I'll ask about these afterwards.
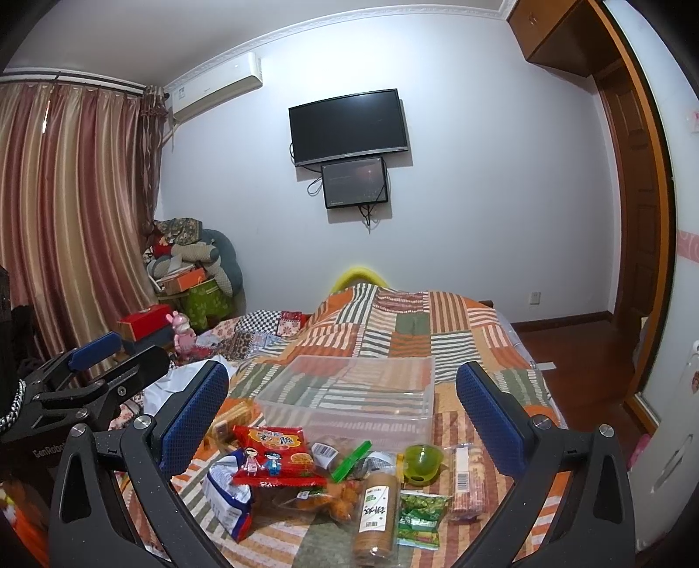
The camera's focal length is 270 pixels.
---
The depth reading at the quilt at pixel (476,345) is sixty-five centimetres.
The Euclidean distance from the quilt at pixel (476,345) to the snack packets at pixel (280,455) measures fifty-eight centimetres.
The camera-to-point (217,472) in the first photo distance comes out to twenty-three centimetres.
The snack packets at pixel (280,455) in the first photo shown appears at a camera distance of twenty-five centimetres.
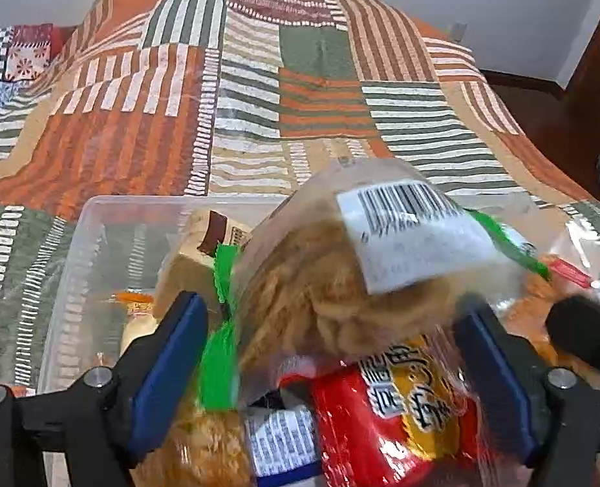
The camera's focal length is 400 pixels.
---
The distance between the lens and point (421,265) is ten centimetres.
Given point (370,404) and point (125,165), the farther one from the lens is point (125,165).
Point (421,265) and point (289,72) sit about forty-four centimetres from each other.
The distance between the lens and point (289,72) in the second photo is forty-seven centimetres.
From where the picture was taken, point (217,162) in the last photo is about thirty-eight centimetres away.
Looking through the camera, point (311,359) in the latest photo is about twelve centimetres away.
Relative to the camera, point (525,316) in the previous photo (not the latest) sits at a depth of one hundred sixty-two centimetres.
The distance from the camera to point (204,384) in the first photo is nine centimetres.
